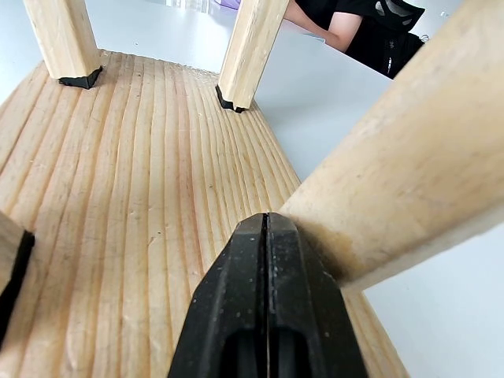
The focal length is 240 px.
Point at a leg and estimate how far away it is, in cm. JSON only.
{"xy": [60, 21], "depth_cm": 12.9}
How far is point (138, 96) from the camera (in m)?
0.162
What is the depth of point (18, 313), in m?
0.070
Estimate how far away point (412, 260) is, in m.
0.064
